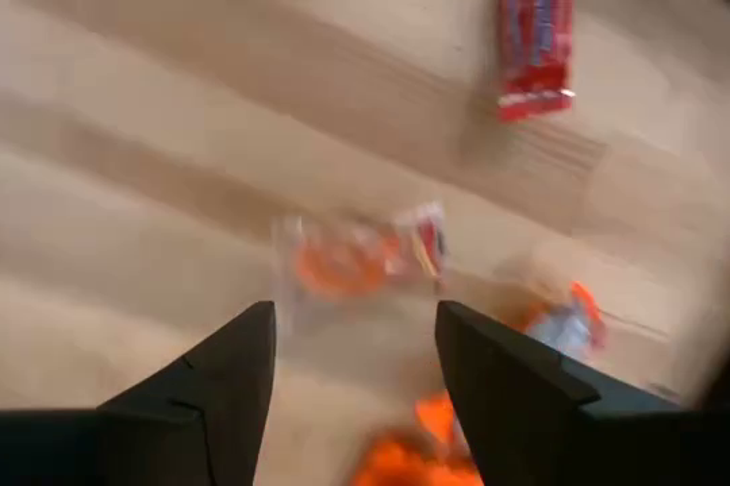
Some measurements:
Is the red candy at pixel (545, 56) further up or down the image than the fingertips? up
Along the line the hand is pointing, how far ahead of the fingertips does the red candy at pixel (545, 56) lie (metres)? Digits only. 0.061
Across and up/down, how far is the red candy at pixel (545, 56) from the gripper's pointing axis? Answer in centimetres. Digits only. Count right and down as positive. (6.4, -6.4)
